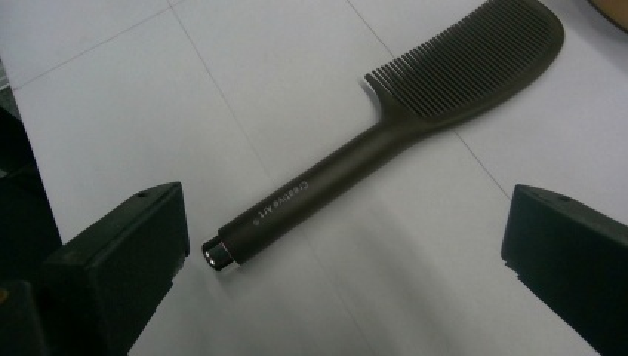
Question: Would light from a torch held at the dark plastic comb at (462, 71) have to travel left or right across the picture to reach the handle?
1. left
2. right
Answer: 1

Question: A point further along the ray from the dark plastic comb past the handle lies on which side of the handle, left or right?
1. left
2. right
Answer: 1

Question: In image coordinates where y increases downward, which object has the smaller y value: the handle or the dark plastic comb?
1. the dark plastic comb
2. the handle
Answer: 1

